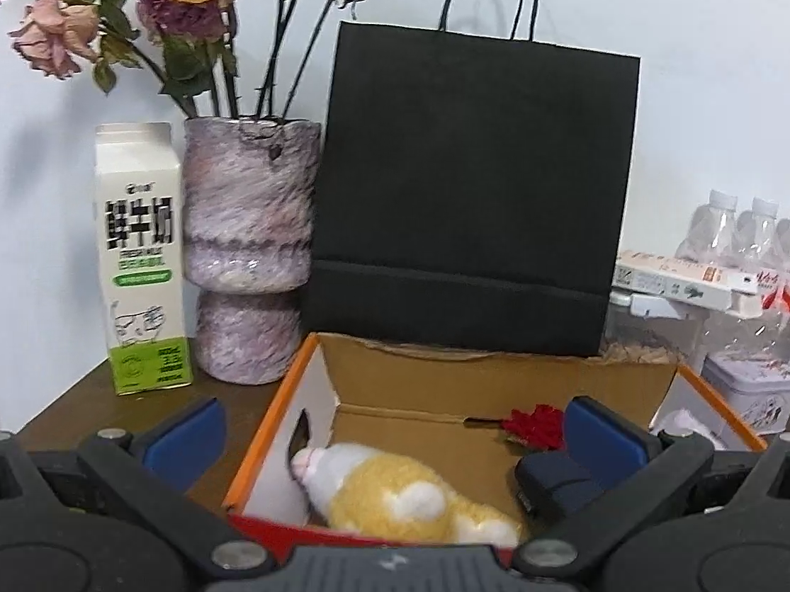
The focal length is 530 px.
Relative to the camera, the milk carton sits at a depth of 0.391 m.
The real-world width of the black paper bag is close to 0.251 m.
The distance from the camera to the black paper bag comes out to 0.419 m.
